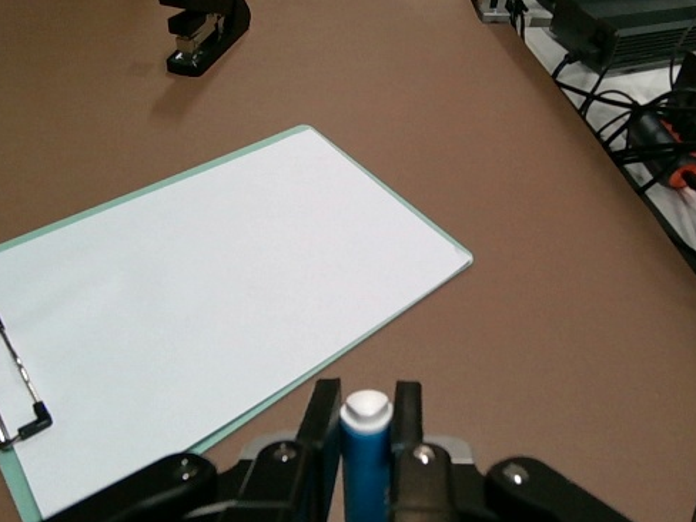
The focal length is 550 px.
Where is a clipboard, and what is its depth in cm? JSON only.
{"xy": [164, 313], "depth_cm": 35.8}
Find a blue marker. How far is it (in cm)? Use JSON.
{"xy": [367, 410], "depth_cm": 14.4}
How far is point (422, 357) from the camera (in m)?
0.35
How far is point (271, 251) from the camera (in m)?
0.41
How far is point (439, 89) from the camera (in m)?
0.60
